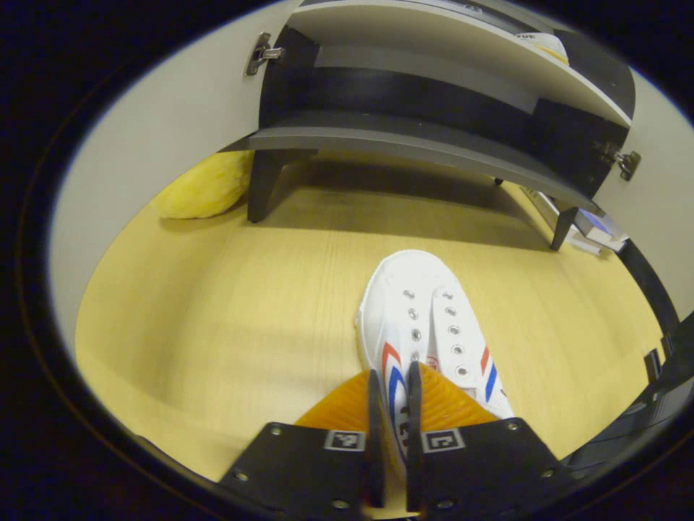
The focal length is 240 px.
I need the actual distance from the point at [296, 147] to the point at [341, 407], not the on-screen one. (Unit: centimetres) Roughly is fine. Just the number. 22
Please report the distance between the lens and the point at [341, 407]. (Unit: centimetres) Roughly is fine. Just the number. 9
What is the distance between the floor seen at [234, 325] and the point at [249, 289], measured point to point, in centimetres? Roughly is fine. Just the number. 4
How far away from the viewer does the floor seen at [234, 325] sit, in centimetres? Roughly is fine. Just the number. 19
The point at [320, 370]: less than 10 centimetres from camera? no
